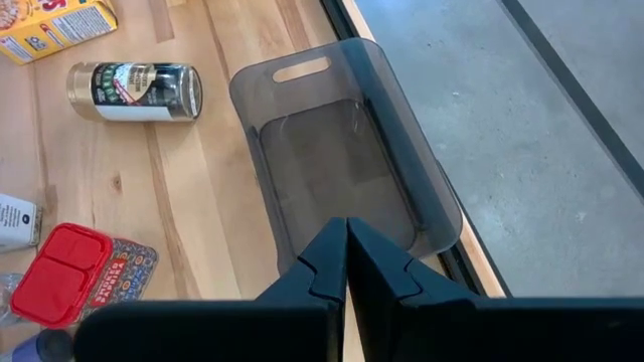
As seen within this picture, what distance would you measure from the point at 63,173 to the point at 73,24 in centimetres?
17.5

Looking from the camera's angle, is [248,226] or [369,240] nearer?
[369,240]

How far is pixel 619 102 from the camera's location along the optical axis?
133.8 cm

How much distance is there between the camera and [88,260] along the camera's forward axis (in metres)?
0.230

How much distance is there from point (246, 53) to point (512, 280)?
1150mm

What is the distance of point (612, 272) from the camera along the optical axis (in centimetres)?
111.7

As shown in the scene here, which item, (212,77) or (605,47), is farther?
(605,47)

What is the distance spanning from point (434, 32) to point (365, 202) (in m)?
1.409

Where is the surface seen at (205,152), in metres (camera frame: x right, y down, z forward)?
(-0.121, -0.029, 0.345)

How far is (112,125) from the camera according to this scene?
0.357 meters

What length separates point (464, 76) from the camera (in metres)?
1.385

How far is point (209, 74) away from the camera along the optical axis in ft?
1.241

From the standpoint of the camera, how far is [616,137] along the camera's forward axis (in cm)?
128.6

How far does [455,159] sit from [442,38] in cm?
58.3

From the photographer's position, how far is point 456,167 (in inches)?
49.20

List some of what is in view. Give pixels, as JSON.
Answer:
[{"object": "grey see-through bin", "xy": [342, 151]}]

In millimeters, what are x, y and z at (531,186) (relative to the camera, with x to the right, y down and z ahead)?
(794, 24, 1224)

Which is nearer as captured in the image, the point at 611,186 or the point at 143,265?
the point at 143,265
